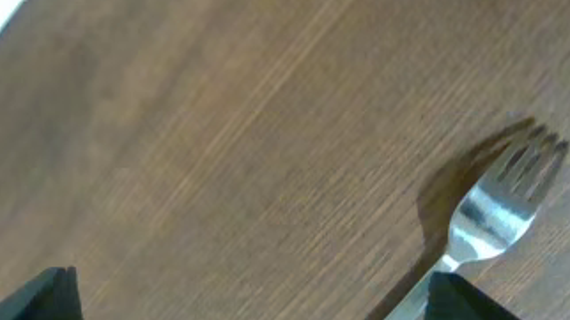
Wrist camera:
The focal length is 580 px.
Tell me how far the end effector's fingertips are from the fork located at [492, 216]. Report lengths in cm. 19.2cm.
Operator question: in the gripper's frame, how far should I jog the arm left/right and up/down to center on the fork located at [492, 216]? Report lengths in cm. Right: 10.8cm, down: 8.5cm.
